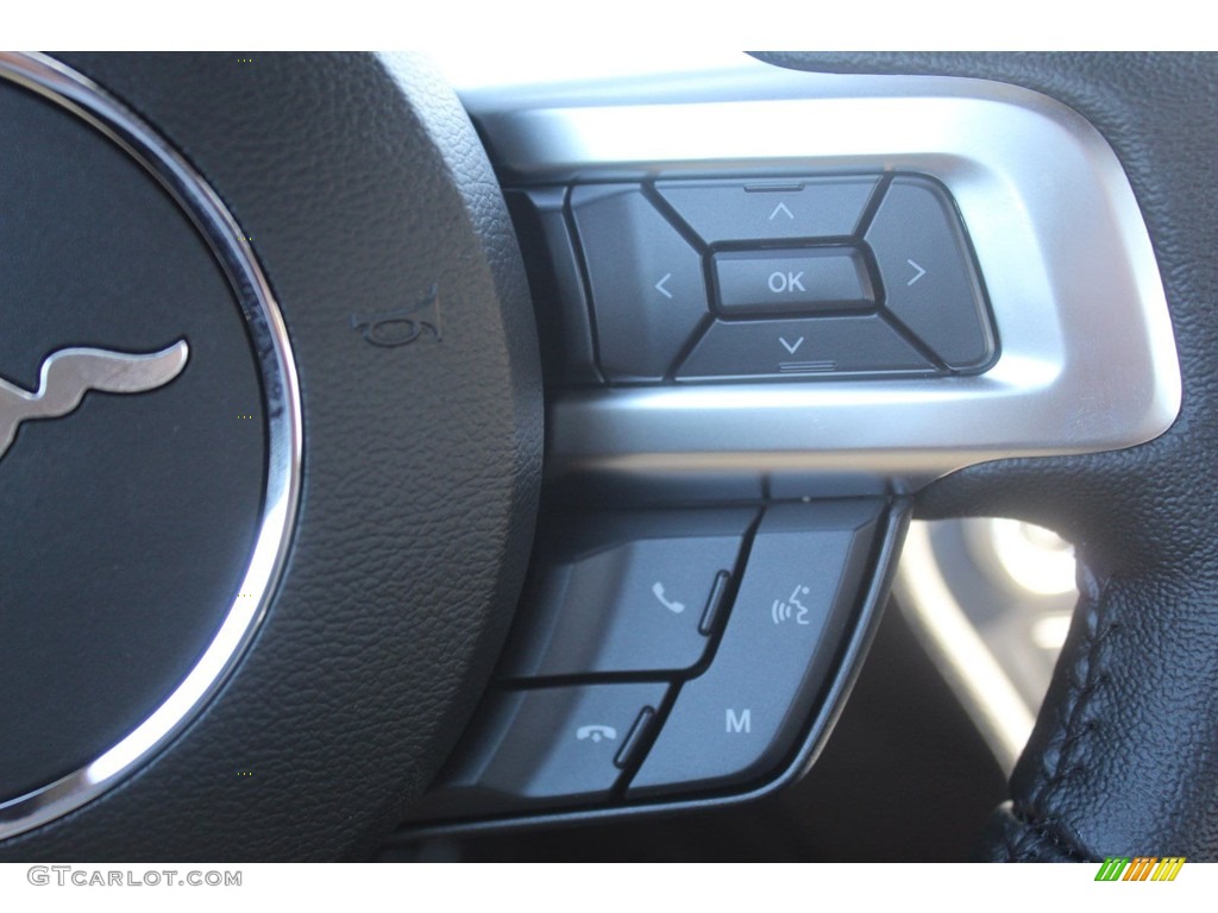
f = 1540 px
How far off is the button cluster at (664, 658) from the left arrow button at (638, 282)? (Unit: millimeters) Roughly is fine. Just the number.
53
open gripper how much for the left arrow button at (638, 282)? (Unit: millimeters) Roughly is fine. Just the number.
15
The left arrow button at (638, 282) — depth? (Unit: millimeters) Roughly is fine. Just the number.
210
